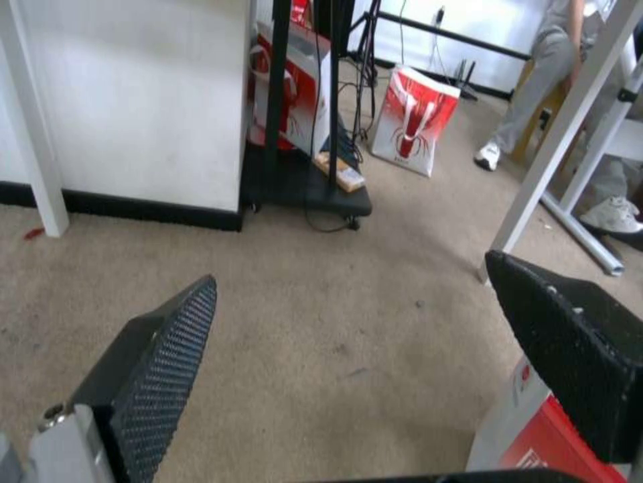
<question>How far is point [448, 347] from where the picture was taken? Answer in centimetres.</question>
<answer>It's 84.3 centimetres away.</answer>
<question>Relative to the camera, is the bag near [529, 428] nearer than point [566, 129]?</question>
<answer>yes</answer>
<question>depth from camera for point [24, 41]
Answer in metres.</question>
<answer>Approximately 0.667 metres.</answer>
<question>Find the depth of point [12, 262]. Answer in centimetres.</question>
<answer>71.2 centimetres from the camera.</answer>
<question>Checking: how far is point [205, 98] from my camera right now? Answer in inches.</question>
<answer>Depth: 30.4 inches.</answer>
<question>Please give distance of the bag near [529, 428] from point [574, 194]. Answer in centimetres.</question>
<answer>I'd say 140.3 centimetres.</answer>
